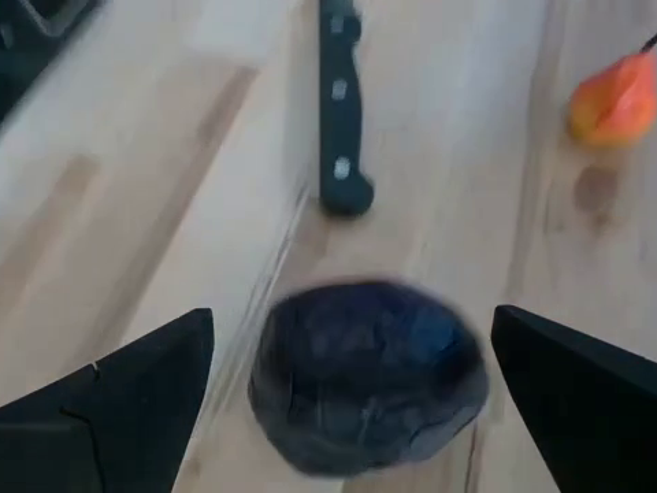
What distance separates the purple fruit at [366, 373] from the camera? 9.7 cm.
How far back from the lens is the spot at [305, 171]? 18.5 cm.
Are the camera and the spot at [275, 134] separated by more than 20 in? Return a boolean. False
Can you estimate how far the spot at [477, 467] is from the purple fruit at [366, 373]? 7.3 cm.
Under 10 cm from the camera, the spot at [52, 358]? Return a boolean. False
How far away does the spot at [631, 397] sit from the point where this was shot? 6.7 cm.
